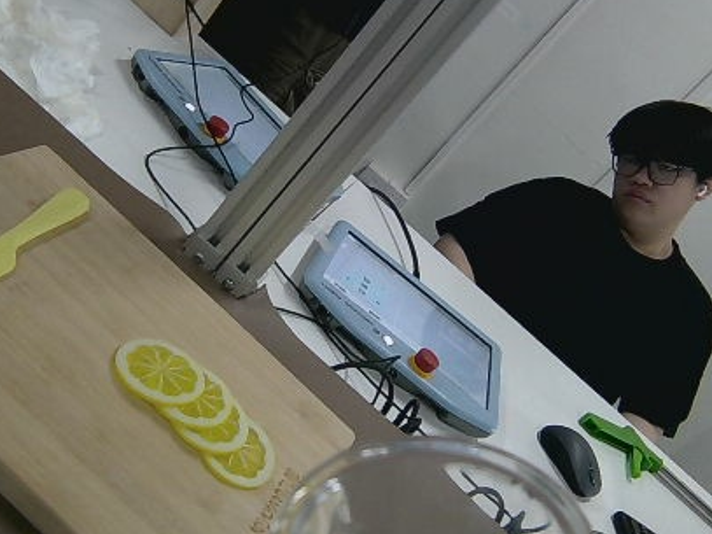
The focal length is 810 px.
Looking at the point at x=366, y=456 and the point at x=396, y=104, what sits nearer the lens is the point at x=366, y=456.
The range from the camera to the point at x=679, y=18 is 225.7 centimetres.
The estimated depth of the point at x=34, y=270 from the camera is 51.6 centimetres.
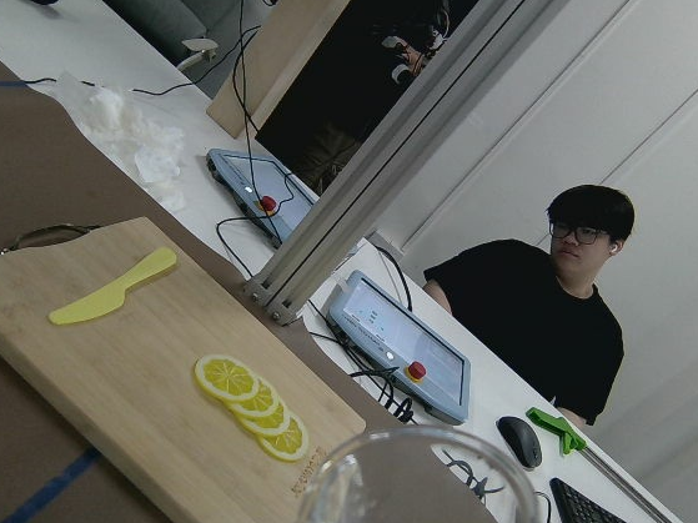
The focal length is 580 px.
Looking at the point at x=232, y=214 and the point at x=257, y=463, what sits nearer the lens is the point at x=257, y=463.
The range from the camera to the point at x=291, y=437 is 51.1 centimetres.
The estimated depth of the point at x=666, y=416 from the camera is 240.8 centimetres.
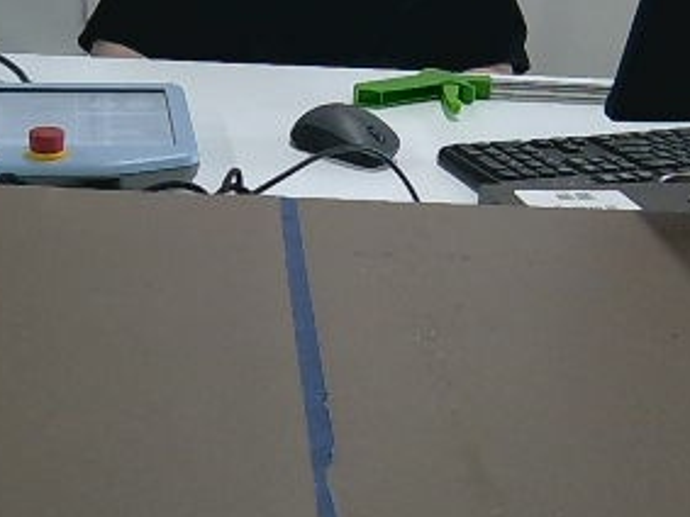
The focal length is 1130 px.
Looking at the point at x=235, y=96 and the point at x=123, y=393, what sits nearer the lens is the point at x=123, y=393.
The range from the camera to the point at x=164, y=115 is 101.7 centimetres.
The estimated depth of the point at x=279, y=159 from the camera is 101.7 centimetres.
